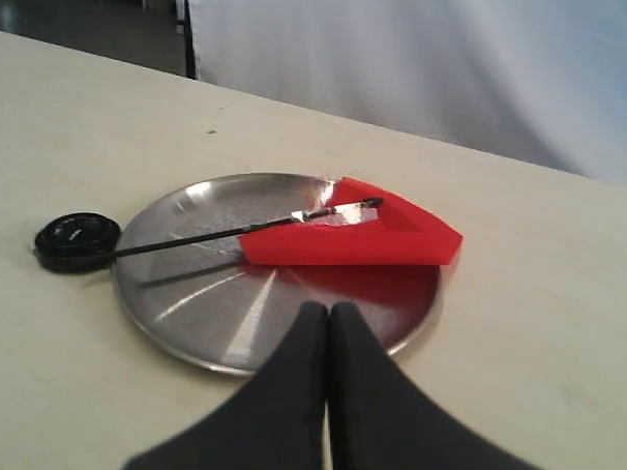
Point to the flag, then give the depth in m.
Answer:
[348, 241], 0.424 m

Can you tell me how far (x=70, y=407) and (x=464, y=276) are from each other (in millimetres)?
313

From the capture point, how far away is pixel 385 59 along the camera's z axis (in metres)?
1.033

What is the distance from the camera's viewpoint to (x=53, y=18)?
3.514m

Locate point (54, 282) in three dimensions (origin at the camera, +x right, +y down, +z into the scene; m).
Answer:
(-0.199, 0.036, 0.397)

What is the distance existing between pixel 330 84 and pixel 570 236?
709mm

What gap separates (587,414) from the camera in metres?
0.339

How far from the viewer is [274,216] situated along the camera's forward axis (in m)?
0.485

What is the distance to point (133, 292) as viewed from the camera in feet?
1.248

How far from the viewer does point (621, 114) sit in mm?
937

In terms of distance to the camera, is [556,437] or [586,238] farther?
[586,238]

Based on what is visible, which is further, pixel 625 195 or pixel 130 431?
pixel 625 195

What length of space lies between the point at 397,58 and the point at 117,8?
357.6 cm

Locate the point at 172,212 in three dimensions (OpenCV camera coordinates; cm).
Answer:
(-12.7, -2.0, 46.0)

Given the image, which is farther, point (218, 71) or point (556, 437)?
point (218, 71)

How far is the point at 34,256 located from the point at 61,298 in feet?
0.205

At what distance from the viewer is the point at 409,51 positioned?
1.009 m

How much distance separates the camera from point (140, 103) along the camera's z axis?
702mm
